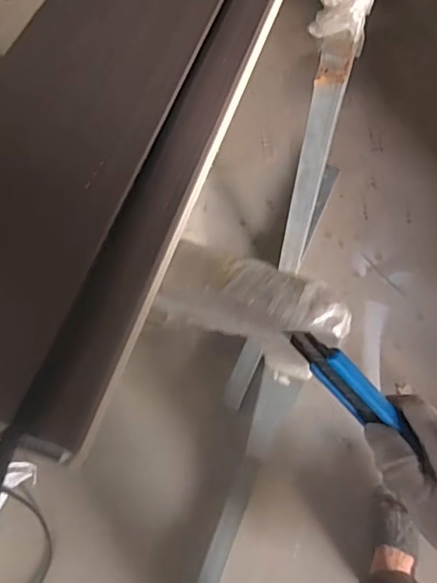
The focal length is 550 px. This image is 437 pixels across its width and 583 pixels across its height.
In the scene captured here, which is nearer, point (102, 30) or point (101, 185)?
point (101, 185)

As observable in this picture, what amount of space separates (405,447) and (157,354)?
1069mm

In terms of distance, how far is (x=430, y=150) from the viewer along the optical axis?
1.734 m

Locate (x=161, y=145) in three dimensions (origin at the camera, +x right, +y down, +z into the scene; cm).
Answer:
(-4.7, -12.2, 44.8)

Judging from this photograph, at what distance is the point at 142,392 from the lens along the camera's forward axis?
139.3 cm

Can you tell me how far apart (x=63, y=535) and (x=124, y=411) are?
0.305m

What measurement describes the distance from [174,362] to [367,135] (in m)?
0.934

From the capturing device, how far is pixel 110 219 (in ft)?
1.365

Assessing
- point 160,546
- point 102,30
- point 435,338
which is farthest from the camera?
point 435,338

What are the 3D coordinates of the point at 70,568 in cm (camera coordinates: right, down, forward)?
(-33.3, 62.1, 124.5)

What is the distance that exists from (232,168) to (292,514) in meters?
0.995

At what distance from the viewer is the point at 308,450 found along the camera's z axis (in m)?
1.294

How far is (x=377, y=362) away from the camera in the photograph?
1.407 metres

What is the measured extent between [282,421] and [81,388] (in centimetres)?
97.9

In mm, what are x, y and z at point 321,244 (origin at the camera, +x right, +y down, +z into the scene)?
(294, -138, 1571)

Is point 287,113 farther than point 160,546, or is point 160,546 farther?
point 287,113

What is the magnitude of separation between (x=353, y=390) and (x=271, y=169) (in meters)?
1.400

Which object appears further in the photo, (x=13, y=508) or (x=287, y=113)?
(x=287, y=113)

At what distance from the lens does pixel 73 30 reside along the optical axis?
49.3 cm

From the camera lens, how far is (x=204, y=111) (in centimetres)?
46.8

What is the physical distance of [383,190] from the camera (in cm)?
162.9

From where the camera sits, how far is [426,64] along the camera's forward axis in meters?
1.767

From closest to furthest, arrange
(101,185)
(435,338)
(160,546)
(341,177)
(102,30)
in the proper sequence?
(101,185), (102,30), (160,546), (435,338), (341,177)
